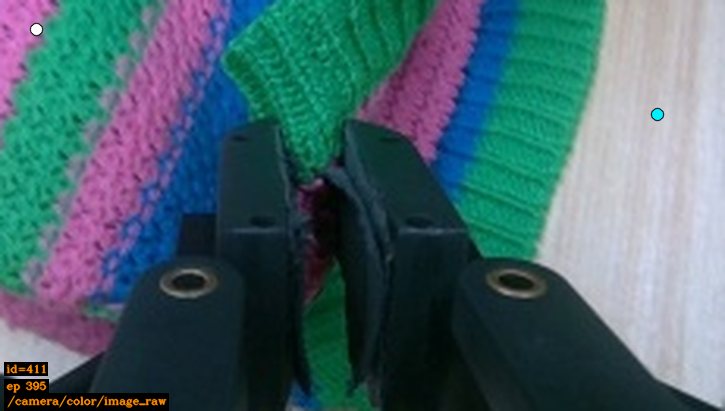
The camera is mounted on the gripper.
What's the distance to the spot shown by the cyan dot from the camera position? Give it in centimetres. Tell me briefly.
Close to 13.9 centimeters.
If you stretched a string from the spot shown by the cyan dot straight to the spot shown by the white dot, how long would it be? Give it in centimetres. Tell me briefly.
~11.6 centimeters
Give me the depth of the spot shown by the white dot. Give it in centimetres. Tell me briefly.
Somewhere near 11.1 centimeters.
